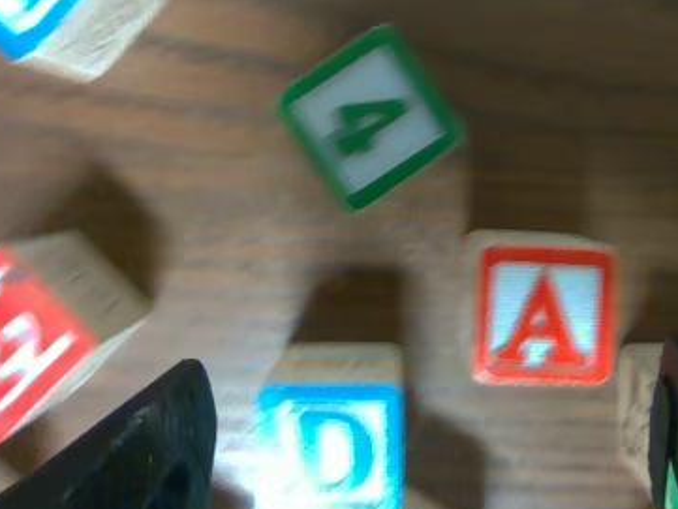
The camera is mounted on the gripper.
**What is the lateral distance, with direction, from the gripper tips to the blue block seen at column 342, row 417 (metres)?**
Left 0.016 m.

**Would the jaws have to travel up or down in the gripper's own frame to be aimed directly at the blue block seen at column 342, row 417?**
Down.

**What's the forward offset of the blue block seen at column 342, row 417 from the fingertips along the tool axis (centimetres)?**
2.4 cm.

